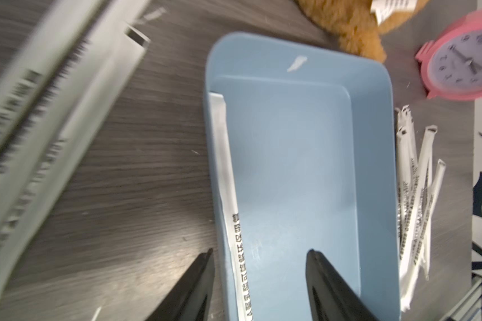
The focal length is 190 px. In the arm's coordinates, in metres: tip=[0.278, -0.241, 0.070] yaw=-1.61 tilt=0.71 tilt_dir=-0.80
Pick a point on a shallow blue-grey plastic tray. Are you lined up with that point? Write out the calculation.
Shallow blue-grey plastic tray: at (310, 118)
Going straight down, the gripper lands at: (230, 240)
Offset right in the picture ~ 0.089 m
Offset up in the picture ~ 0.088 m
Picture right, in the arm's axes = (cos(yaw), sin(yaw)) = (cos(-1.61), sin(-1.61)) = (-0.039, -0.999)
Picture up, in the arm's axes = (-sin(yaw), cos(yaw)) = (0.999, -0.039)
Move = offset right * picture right + offset up * picture up = 0.089 * (-0.039, -0.999) + 0.088 * (0.999, -0.039) = (0.084, -0.092) m
New position = tip + move = (0.278, -0.241) + (0.084, -0.092) = (0.362, -0.333) m
Length of the move = sqrt(0.084**2 + (-0.092)**2) = 0.125 m
Lined up (within 0.02 m)? 0.125 >= 0.02, so no
